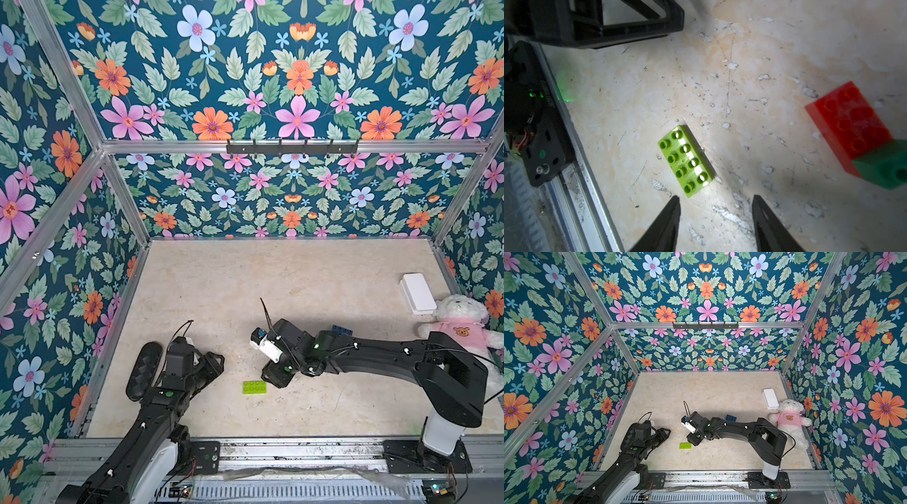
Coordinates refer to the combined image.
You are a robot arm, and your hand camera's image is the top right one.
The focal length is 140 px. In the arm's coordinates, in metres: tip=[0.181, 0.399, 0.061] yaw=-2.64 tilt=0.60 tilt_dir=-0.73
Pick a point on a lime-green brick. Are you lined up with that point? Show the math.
Lime-green brick: at (686, 161)
Spot straight below the gripper: (723, 181)
Offset right in the image ≈ -0.034 m
Offset up in the image ≈ 0.019 m
Image right, in the arm's axes = (cos(yaw), sin(yaw)) = (cos(-2.64), sin(-2.64)) = (-0.877, -0.481)
Image up, in the arm's axes = (-sin(yaw), cos(yaw)) = (0.481, -0.877)
Move = offset right × image right + offset up × image up = -0.034 × (-0.877, -0.481) + 0.019 × (0.481, -0.877) = (0.039, 0.000) m
New position = tip + move = (0.181, 0.399) + (0.039, 0.000) = (0.220, 0.399) m
Length of the move = √(0.039² + 0.000²) = 0.039 m
Lined up (within 0.02 m)? 0.039 ≥ 0.02, so no
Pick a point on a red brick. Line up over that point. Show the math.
Red brick: at (850, 126)
Spot straight below the gripper: (723, 181)
Offset right in the image ≈ 0.099 m
Offset up in the image ≈ 0.049 m
Image right, in the arm's axes = (cos(yaw), sin(yaw)) = (cos(-2.64), sin(-2.64)) = (-0.877, -0.481)
Image up, in the arm's axes = (-sin(yaw), cos(yaw)) = (0.481, -0.877)
Move = offset right × image right + offset up × image up = 0.099 × (-0.877, -0.481) + 0.049 × (0.481, -0.877) = (-0.063, -0.091) m
New position = tip + move = (0.181, 0.399) + (-0.063, -0.091) = (0.118, 0.308) m
Length of the move = √((-0.063)² + (-0.091)²) = 0.111 m
Lined up already (within 0.02 m)? 0.111 ≥ 0.02, so no
